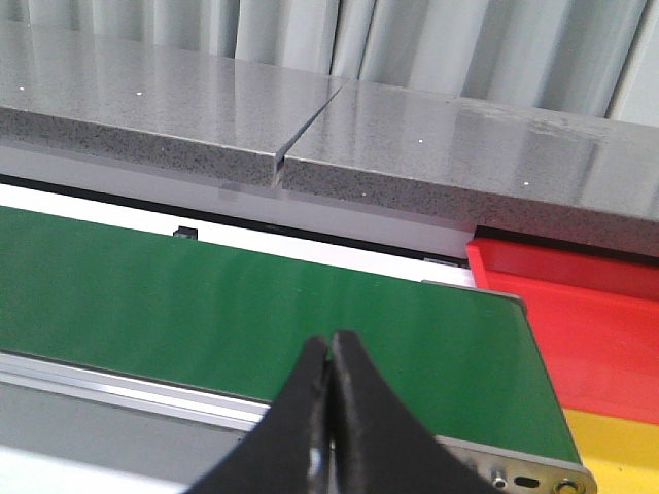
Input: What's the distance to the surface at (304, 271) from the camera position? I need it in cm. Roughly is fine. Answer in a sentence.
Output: The distance from the camera to the surface at (304, 271) is 38 centimetres.
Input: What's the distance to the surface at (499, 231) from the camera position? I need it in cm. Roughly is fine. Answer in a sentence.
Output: The distance from the camera to the surface at (499, 231) is 54 centimetres.
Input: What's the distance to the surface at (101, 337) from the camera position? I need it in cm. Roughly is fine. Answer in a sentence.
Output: The distance from the camera to the surface at (101, 337) is 28 centimetres.
